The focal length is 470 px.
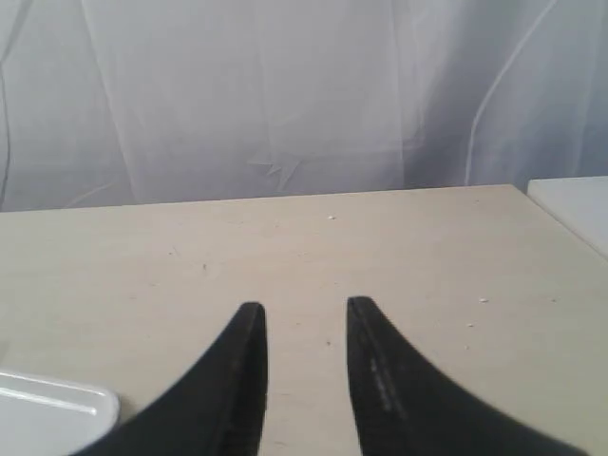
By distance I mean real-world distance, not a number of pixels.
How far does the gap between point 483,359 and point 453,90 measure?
0.529 m

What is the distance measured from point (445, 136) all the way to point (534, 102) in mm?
157

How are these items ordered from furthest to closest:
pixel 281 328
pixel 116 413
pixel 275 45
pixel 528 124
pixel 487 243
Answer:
pixel 528 124
pixel 275 45
pixel 487 243
pixel 281 328
pixel 116 413

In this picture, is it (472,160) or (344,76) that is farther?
(472,160)

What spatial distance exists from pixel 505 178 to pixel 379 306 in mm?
537

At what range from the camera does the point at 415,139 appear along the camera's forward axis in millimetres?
840

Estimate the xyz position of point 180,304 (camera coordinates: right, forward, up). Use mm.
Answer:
(-128, 492, -100)

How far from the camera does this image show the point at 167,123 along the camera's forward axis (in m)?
0.835

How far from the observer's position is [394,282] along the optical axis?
0.513 metres

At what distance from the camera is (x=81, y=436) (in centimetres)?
33.8

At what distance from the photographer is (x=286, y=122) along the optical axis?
82.6 cm

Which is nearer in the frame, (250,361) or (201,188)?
(250,361)

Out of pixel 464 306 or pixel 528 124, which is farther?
pixel 528 124

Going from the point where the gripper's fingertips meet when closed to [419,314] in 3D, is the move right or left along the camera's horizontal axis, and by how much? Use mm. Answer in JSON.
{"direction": "right", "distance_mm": 113}

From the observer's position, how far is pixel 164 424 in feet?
0.222

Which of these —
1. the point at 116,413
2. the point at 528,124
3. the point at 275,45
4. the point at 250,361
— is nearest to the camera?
the point at 250,361

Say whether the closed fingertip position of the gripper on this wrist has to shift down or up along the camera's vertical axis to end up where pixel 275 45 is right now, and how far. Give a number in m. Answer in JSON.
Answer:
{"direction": "up", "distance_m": 0.299}

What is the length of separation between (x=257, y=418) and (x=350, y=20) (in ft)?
2.396

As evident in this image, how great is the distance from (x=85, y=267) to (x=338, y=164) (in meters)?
0.466

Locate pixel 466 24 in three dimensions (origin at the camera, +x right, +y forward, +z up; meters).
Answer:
(0.260, 0.747, 0.292)

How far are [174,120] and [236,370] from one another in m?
0.800

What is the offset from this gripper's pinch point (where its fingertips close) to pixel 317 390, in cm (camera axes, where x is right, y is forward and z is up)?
(1.1, 25.3, -11.1)

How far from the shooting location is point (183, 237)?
2.094 feet

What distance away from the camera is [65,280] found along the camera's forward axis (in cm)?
54.7

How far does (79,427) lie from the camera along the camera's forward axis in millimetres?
346

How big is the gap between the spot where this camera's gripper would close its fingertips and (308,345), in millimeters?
316

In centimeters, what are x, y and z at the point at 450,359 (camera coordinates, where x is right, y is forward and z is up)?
(12.6, 40.0, -12.8)
